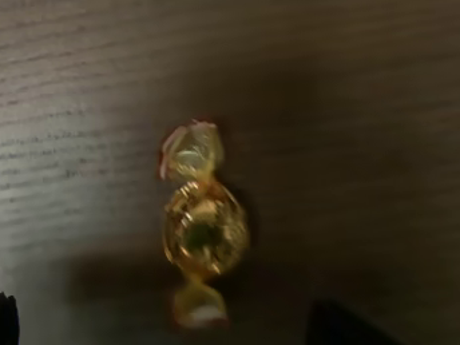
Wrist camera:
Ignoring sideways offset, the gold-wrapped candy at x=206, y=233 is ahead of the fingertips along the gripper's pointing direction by 2 cm.
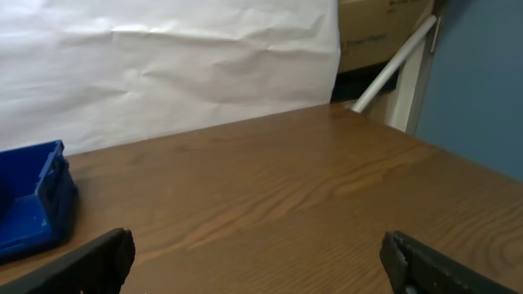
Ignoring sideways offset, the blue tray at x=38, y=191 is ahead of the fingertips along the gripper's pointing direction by 16 cm.
